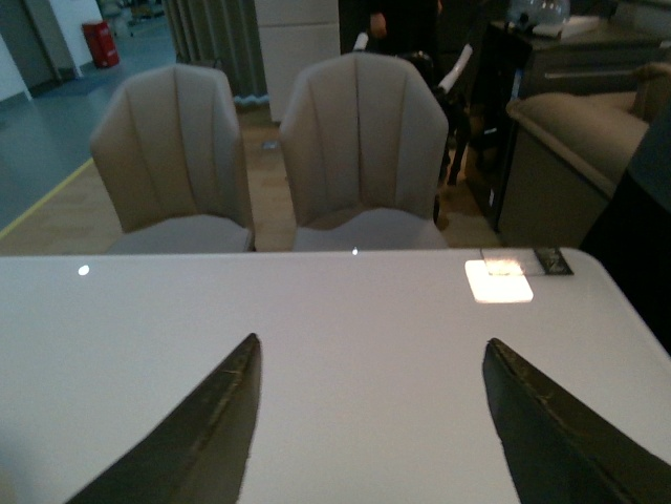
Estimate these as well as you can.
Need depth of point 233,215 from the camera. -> approximately 128.6cm
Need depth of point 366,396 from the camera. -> approximately 51.9cm
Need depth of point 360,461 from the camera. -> approximately 45.2cm
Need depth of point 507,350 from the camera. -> approximately 9.3cm
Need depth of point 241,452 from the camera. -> approximately 8.8cm
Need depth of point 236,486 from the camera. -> approximately 8.8cm
